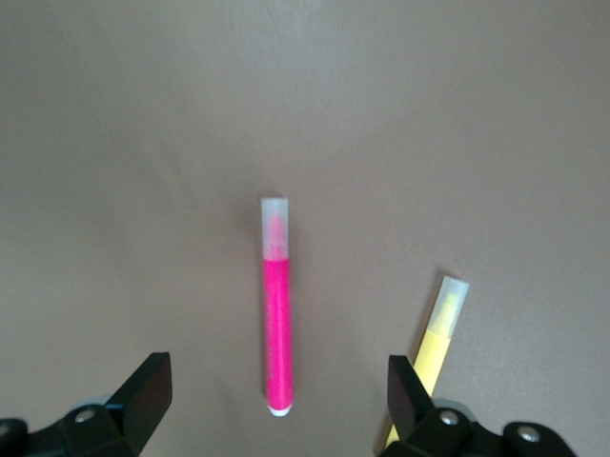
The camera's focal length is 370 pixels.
Which side of the yellow pen at (437, 337) do I nudge, left or right, so it ends up farther from the middle of the image? Answer: Left
If I drag the magenta pen at (277, 315) straight toward the yellow pen at (437, 337), which way does it move in the image, right or left? Answer: Right
